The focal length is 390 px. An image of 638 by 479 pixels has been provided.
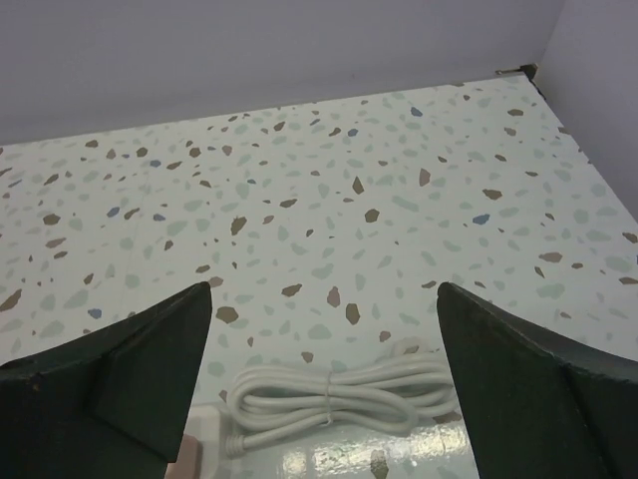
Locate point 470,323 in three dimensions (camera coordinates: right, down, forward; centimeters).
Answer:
(4.3, 2.3, 11.6)

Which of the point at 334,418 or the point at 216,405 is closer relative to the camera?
the point at 334,418

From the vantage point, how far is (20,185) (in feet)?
1.552

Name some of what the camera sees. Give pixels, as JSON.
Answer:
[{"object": "coiled white cable", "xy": [334, 393]}]

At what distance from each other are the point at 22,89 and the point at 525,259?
2.059 ft

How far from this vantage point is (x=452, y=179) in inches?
16.94

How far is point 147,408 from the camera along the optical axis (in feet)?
0.318

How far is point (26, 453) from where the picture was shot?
0.062m

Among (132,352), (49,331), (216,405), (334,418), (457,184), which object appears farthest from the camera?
(457,184)

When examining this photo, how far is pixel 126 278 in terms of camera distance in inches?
15.06

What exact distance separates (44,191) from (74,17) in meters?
0.201

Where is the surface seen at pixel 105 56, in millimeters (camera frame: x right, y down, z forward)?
(-273, -232, 477)

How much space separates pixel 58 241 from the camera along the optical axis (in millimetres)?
417

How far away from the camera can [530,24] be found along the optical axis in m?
0.510

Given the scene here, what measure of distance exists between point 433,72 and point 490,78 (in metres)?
0.079

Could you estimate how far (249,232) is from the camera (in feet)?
1.333

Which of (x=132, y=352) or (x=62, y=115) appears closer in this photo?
(x=132, y=352)

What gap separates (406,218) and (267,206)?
148 mm
